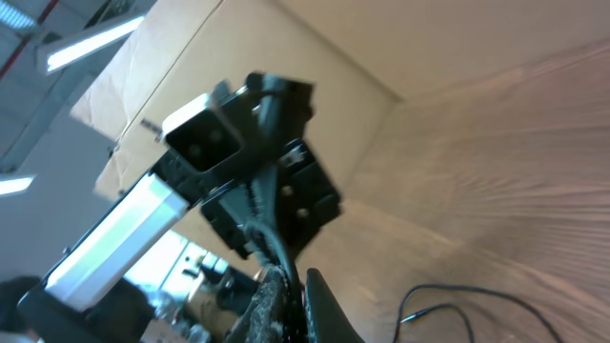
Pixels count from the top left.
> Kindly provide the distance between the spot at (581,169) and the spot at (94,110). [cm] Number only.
124.2
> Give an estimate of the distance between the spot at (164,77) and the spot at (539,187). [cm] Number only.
101.6
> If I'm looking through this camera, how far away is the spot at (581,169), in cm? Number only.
39.1
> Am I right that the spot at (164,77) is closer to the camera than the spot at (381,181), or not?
No.
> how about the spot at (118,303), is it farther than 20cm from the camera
Yes.
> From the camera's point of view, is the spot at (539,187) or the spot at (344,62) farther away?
spot at (344,62)
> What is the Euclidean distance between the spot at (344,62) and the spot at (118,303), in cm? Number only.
95.0
